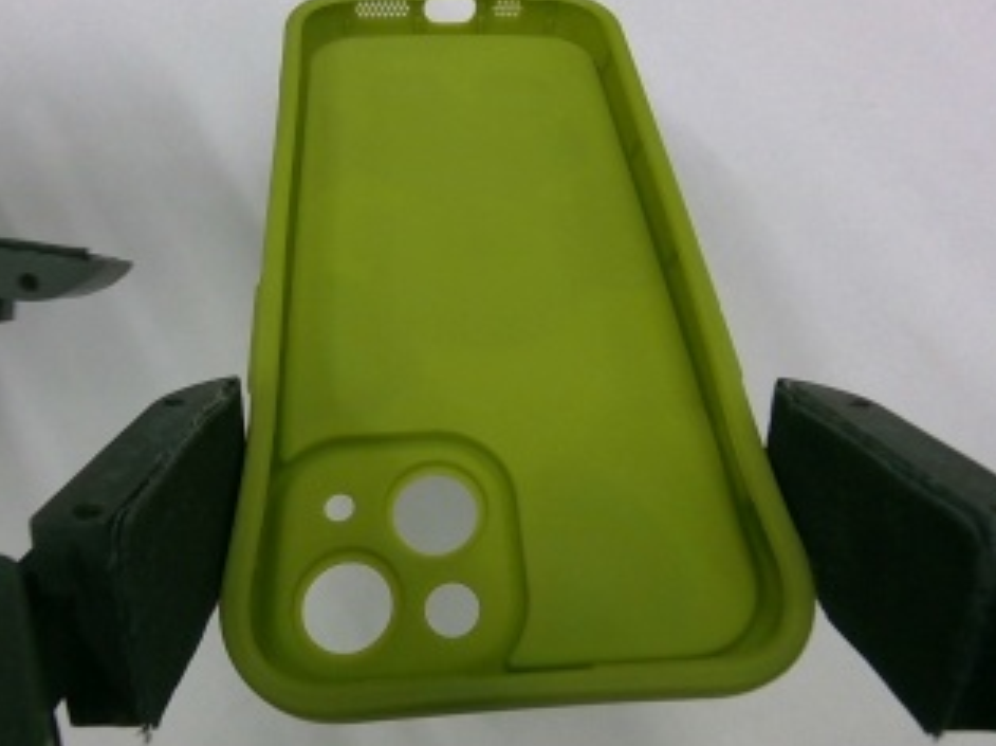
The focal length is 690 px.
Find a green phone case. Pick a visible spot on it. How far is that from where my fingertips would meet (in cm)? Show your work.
Where the fingertips would meet: at (496, 413), depth ≈ 11.2 cm
Green phone case: at (493, 360), depth ≈ 9.9 cm
Ahead = object depth − fingertip depth = 9.9 − 11.2 = -1.3 cm
Right of the fingertips ≈ -0.2 cm
Down from the fingertips ≈ -0.8 cm
Straight-line distance = √(ahead² + right² + down²) = √((-1.3)² + (-0.2)² + (-0.8)²) = 1.5 cm
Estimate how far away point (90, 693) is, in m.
0.064
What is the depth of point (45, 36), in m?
0.248
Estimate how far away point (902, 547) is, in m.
0.069
